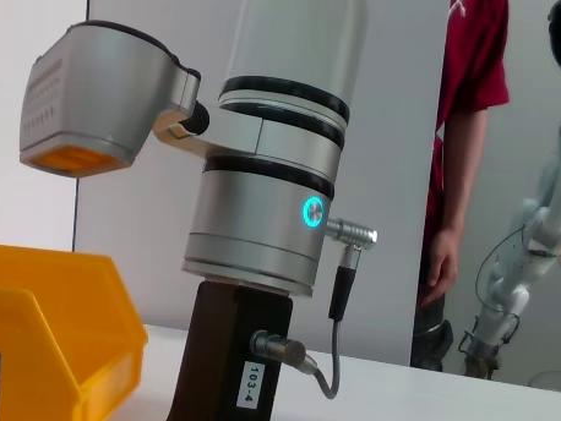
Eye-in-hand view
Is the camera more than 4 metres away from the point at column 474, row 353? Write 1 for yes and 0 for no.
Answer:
0
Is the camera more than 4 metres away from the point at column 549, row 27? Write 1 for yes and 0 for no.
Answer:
0
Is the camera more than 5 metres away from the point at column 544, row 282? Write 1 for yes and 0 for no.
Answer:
0
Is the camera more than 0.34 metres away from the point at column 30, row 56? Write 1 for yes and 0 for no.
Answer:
1
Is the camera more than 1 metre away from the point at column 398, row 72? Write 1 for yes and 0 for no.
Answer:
0
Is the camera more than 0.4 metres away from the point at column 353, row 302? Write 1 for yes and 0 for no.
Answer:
1
